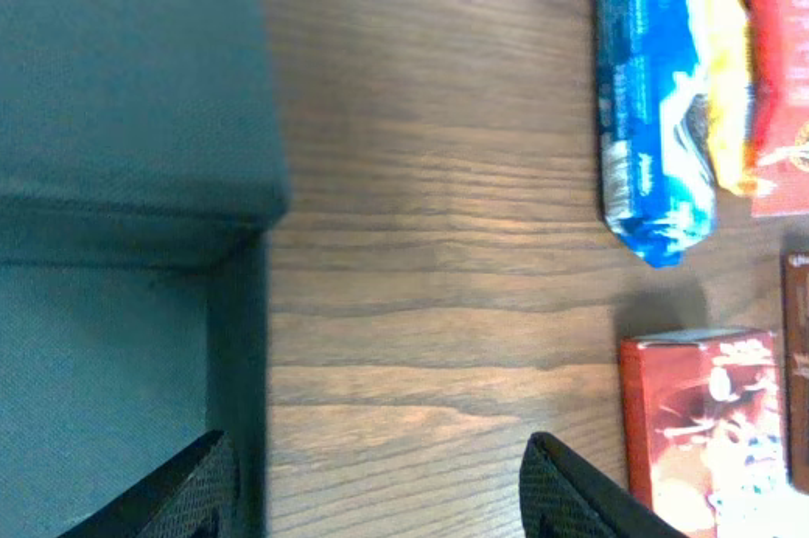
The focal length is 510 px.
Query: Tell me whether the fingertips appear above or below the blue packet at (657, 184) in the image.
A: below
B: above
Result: A
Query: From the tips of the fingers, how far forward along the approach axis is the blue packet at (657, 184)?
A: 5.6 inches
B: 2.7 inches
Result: A
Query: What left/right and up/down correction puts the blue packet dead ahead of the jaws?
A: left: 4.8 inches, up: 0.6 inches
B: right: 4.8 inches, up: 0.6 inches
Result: B
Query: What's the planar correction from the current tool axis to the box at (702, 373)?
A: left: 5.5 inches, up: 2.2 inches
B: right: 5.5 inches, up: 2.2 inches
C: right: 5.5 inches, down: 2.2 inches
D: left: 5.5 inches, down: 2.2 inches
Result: C
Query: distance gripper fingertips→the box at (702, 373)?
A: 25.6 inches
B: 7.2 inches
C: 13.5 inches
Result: B
